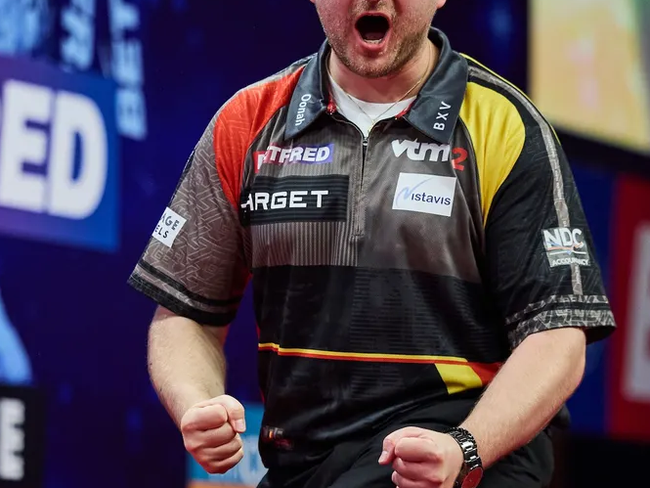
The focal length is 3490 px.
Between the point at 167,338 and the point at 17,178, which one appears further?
the point at 17,178

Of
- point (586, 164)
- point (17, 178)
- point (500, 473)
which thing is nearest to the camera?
point (500, 473)

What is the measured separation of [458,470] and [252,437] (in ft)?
19.4

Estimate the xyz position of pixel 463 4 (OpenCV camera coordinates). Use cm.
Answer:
(50, -87, 1265)

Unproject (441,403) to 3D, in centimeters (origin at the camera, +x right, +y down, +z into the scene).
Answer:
(17, 24, 520)

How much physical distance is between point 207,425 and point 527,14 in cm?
855

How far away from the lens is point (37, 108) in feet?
32.0

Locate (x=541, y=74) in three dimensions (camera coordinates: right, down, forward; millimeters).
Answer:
(835, -651, 13425)

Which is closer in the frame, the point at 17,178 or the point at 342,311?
the point at 342,311

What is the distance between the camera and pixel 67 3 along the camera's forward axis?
10.0 meters

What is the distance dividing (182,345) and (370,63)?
1.73 ft

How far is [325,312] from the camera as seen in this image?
209 inches

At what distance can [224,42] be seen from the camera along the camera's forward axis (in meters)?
11.1

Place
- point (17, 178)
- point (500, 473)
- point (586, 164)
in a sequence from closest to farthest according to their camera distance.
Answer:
point (500, 473) < point (17, 178) < point (586, 164)

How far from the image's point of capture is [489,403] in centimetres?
496

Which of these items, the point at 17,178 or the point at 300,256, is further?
the point at 17,178

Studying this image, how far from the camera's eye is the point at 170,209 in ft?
18.5

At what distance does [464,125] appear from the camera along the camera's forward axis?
17.8 feet

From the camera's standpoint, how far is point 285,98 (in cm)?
567

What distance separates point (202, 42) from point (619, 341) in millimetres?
3530

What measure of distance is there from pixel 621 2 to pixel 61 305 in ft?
15.6

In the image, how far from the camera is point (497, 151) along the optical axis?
5.37 metres

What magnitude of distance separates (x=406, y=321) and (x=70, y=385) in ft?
15.8
